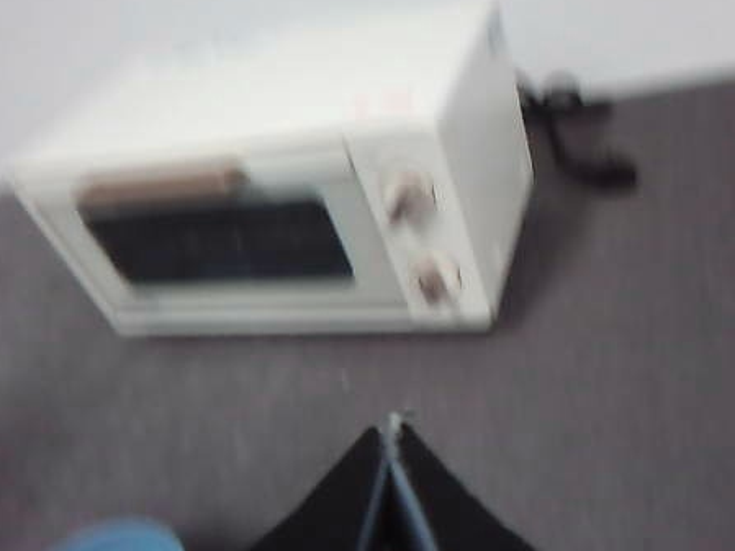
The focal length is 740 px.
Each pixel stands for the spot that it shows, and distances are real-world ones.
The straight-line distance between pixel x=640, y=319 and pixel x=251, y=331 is 0.332 metres.
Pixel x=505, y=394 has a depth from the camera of 0.521 metres.
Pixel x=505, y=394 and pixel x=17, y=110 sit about 0.860 metres from each other.
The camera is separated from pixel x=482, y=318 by 0.545 metres.
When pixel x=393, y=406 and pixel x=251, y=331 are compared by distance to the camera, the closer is pixel x=393, y=406.
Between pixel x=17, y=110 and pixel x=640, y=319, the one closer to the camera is pixel x=640, y=319.
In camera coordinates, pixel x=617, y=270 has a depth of 0.585 metres.
